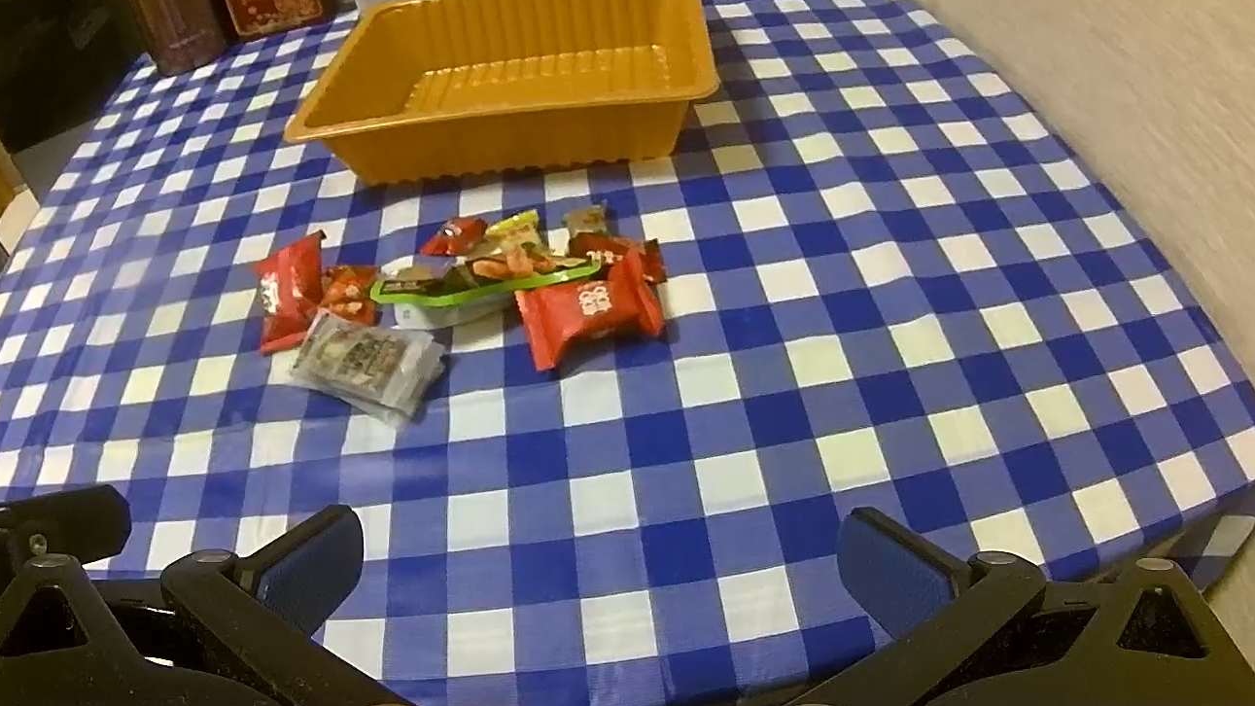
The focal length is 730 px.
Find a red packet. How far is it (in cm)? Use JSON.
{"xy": [594, 308], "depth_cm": 34.3}
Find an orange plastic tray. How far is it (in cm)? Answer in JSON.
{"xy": [567, 67], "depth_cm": 55.3}
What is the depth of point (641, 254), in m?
0.395
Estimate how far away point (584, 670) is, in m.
0.255
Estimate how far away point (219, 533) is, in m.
0.311
